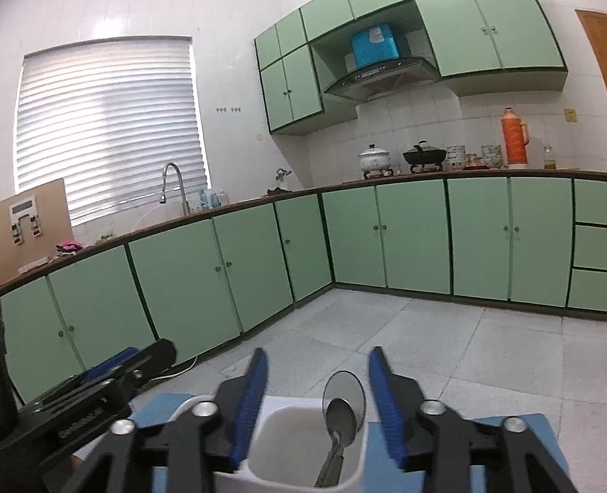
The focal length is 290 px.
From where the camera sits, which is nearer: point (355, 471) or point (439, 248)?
point (355, 471)

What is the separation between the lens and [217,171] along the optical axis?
2.11 m

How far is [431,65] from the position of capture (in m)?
1.45

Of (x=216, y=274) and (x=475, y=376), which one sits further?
(x=216, y=274)

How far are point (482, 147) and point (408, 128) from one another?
0.81 meters

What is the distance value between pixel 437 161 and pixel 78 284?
6.956 ft

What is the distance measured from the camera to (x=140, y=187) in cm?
168.7

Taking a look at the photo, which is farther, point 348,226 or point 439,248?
point 348,226

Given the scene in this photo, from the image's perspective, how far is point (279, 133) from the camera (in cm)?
248.6

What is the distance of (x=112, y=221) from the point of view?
1550mm

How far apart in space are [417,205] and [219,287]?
122.4 centimetres

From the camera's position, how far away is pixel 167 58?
5.648ft

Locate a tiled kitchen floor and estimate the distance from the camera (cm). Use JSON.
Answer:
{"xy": [481, 336], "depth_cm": 114.8}

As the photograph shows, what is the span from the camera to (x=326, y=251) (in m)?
2.17

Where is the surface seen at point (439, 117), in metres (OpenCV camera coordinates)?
(0.982, -0.994, 1.810)

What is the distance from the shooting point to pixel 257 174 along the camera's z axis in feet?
7.77

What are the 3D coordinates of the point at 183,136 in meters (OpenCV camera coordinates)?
(-0.892, -0.837, 1.893)

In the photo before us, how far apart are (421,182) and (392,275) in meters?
0.66
